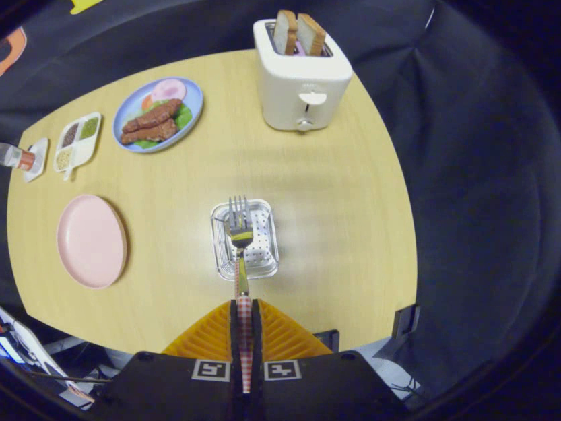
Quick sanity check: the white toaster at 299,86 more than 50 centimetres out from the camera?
no
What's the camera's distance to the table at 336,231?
roughly 35.2 centimetres
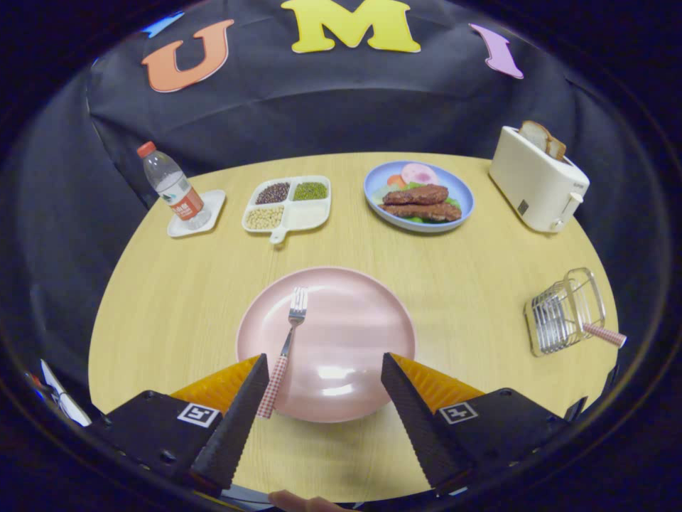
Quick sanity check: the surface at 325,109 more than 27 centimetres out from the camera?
yes
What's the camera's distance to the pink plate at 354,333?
roughly 25.4 centimetres
